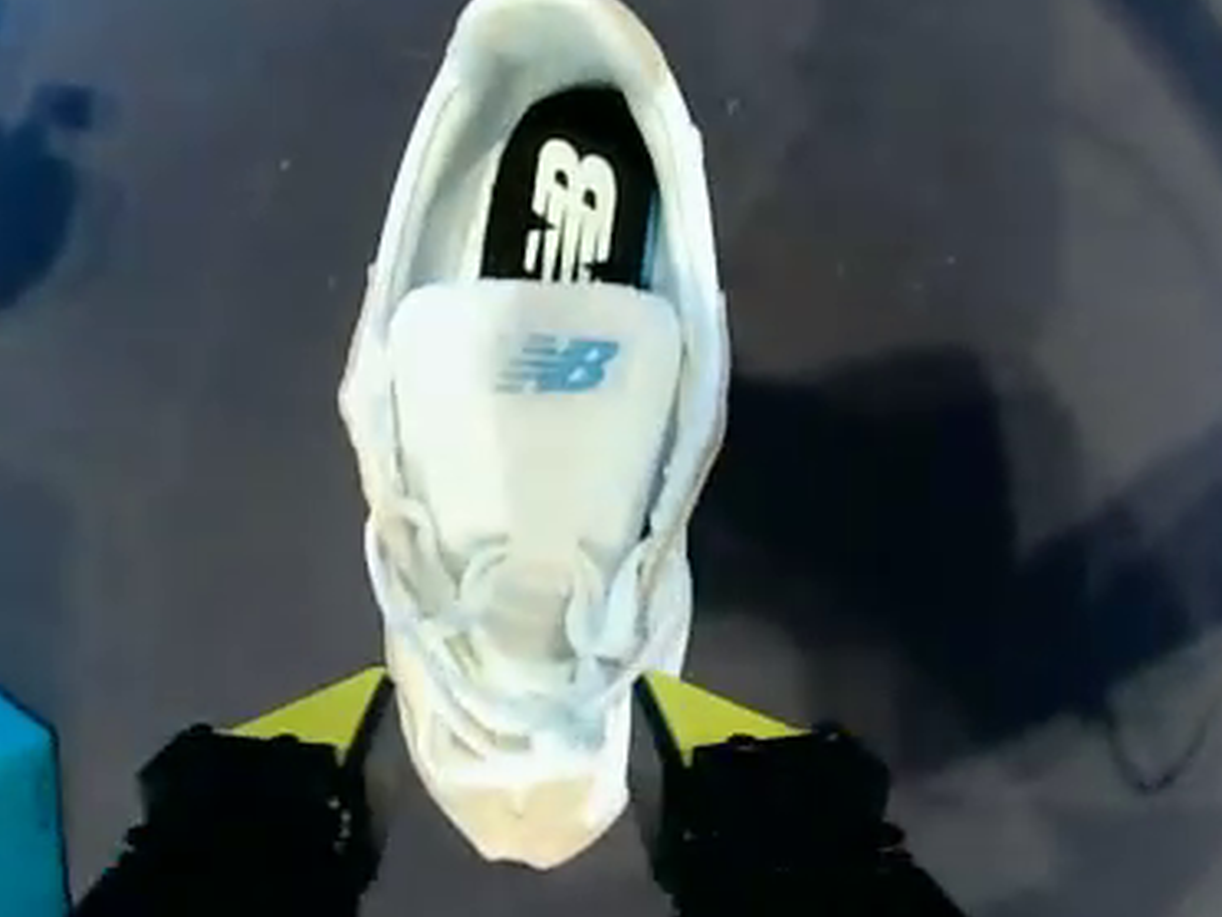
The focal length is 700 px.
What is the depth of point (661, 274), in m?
0.18
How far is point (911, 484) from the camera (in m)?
0.24
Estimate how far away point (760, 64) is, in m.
0.25
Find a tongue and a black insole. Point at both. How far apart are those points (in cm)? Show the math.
Tongue: at (533, 392), depth: about 16.9 cm
Black insole: at (569, 221), depth: about 21.0 cm
Difference in the image plane: about 5.6 cm
Depth difference = 21.0 - 16.9 = 4.1 cm
Distance = sqrt(difference in the image plane^2 + depth difference^2) = sqrt(5.6^2 + 4.1^2) = 6.9 cm
